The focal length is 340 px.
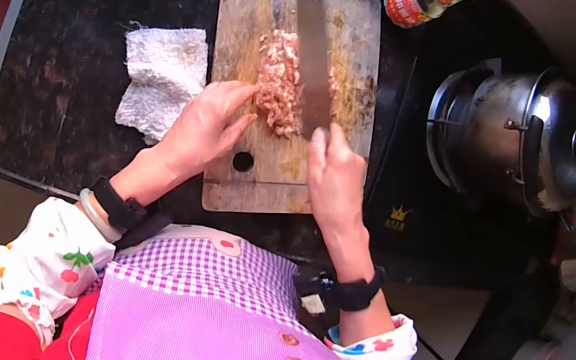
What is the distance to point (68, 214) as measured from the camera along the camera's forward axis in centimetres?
28.1

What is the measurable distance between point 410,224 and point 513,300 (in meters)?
0.571

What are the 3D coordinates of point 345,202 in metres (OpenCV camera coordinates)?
(0.059, 0.023, 0.351)

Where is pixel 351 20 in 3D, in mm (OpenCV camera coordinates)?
(101, -235, 471)

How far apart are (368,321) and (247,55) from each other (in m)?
0.365

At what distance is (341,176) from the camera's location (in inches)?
13.79

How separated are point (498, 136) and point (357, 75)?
0.760 feet

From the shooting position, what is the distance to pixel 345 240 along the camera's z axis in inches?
13.94

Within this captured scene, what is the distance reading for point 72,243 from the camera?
0.881ft

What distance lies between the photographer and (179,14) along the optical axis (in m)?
0.412

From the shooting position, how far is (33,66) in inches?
14.26

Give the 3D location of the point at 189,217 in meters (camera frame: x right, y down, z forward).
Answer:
(-0.142, 0.055, 0.486)

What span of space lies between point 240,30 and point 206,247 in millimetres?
283

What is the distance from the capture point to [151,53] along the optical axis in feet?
1.298

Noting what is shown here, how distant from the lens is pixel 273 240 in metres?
0.527

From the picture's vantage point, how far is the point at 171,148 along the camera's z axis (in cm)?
32.7
